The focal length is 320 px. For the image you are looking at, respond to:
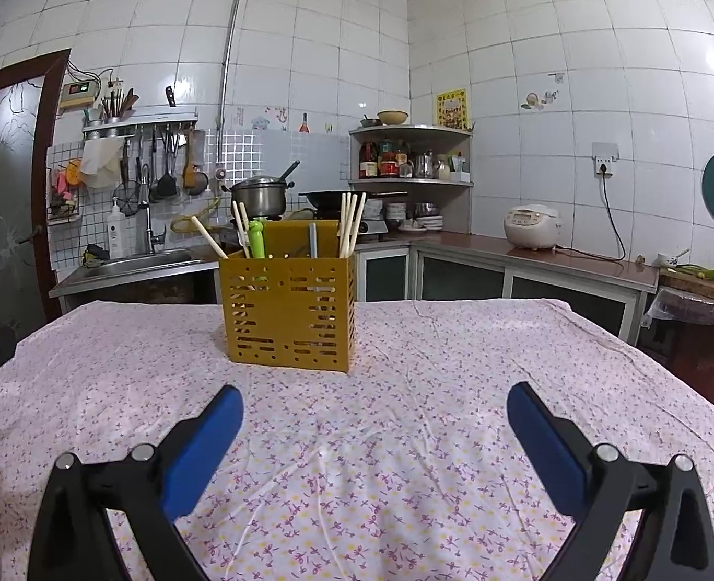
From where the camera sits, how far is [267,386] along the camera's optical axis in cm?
32.2

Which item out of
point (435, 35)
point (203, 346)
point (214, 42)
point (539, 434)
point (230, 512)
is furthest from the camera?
point (435, 35)

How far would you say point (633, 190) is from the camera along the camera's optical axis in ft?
3.37

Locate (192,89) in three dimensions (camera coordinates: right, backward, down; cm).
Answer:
(-84.8, -124.3, -101.1)

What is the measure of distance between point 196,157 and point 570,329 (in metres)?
1.59

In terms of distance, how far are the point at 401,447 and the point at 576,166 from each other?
1646mm

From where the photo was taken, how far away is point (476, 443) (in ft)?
0.76

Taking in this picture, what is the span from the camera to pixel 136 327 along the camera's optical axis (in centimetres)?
44.8

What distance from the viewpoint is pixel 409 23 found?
6.081ft

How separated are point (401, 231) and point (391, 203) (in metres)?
0.24

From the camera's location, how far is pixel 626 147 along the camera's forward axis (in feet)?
3.28

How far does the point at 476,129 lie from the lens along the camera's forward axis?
168.0cm

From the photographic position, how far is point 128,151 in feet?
3.69

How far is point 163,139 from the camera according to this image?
3.878 ft

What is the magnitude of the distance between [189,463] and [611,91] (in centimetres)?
186.1

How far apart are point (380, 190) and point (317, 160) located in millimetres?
462

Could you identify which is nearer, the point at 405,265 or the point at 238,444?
the point at 238,444

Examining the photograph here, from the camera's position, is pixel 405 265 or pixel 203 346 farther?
pixel 405 265

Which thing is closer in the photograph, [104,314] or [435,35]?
[104,314]

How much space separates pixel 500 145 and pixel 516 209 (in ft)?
1.86

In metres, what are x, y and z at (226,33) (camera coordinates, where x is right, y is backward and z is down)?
(-0.738, -1.228, -1.398)

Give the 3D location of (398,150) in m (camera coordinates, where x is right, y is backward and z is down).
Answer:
(0.251, -1.844, -0.861)

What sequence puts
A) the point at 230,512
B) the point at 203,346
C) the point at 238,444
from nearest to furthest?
the point at 230,512, the point at 238,444, the point at 203,346
